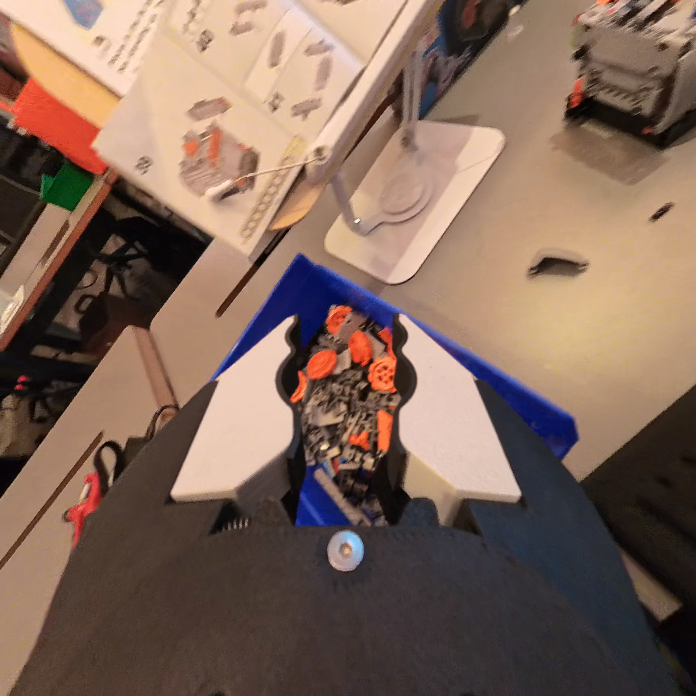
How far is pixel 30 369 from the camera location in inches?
27.50

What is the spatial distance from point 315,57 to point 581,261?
0.909 feet

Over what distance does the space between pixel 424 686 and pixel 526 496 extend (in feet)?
0.126

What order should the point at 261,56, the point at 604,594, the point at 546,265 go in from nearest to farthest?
the point at 604,594 < the point at 261,56 < the point at 546,265

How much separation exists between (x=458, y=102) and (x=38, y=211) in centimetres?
240.2

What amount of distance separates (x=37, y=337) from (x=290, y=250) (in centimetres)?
189.7

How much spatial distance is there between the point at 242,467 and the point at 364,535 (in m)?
0.032

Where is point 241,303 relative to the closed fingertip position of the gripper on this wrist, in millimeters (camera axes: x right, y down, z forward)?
(-184, -61, 356)

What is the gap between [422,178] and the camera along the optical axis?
383 millimetres

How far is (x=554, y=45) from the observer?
35.4cm

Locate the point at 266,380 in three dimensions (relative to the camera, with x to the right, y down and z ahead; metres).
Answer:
(-0.026, 0.010, 0.092)

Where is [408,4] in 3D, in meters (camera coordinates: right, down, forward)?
(0.046, -0.260, 0.221)

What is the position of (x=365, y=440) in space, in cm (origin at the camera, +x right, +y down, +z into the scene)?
(1.9, 9.8, 30.9)

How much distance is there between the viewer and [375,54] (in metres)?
0.222

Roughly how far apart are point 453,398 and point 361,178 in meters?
0.456

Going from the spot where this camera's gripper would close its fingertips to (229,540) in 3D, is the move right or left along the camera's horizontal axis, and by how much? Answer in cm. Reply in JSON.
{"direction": "left", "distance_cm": 2.1}

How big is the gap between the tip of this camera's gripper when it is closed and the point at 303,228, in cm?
38.4

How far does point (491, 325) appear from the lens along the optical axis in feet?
0.990

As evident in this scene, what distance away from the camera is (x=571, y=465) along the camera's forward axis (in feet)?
0.796

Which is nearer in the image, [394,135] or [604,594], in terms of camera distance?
[604,594]

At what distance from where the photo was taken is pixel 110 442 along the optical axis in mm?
449

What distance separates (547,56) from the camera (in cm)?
35.4

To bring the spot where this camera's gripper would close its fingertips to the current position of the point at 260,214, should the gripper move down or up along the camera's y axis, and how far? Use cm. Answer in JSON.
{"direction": "up", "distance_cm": 9.5}

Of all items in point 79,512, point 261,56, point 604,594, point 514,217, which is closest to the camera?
point 604,594

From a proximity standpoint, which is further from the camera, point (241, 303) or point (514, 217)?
point (241, 303)

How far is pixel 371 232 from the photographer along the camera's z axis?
0.407 meters

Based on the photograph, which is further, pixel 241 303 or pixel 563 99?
pixel 241 303
